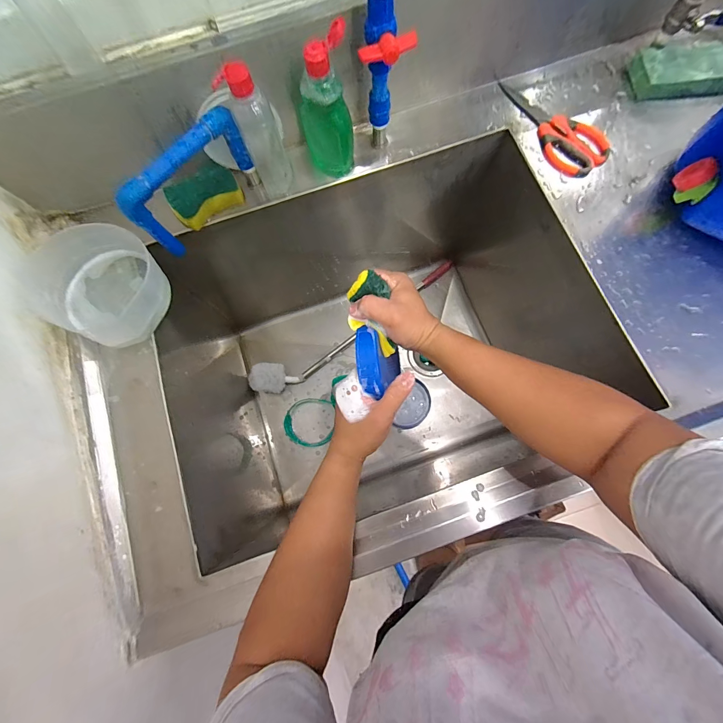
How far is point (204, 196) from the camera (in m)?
0.47
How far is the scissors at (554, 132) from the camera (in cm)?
49.7
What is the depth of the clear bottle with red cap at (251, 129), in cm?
42.6
